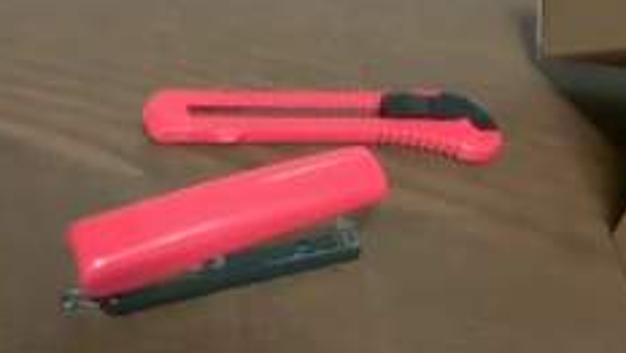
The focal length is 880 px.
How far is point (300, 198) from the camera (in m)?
0.28
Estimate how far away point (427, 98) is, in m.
0.37
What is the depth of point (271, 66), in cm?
38.6
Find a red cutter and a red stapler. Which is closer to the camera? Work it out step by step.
Red cutter: at (427, 122), depth ≈ 36.1 cm
Red stapler: at (187, 246), depth ≈ 26.4 cm
Comparison: 26.4 < 36.1
Closer to the camera: red stapler
